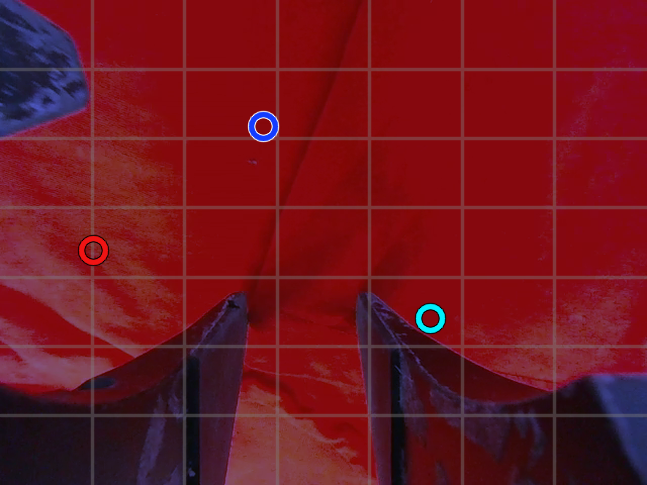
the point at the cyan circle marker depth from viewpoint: 0.154 m.
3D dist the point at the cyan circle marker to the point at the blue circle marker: 0.086 m.
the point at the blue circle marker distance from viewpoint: 0.130 m.
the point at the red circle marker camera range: 0.148 m.
